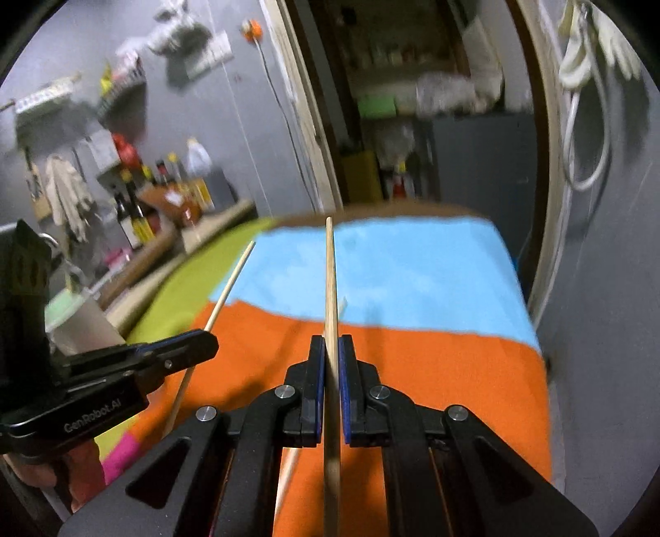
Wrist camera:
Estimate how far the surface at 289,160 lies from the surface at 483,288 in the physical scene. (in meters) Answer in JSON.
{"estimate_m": 0.616}

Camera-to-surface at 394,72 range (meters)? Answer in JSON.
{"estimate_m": 1.324}

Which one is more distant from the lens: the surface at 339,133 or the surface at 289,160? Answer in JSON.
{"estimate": "surface at 339,133"}

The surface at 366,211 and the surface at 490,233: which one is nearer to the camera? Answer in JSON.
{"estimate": "surface at 490,233"}

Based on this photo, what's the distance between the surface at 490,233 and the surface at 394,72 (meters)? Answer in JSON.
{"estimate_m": 1.756}

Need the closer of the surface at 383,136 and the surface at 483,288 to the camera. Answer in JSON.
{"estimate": "surface at 483,288"}

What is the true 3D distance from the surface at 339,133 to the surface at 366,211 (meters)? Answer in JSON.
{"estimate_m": 1.516}

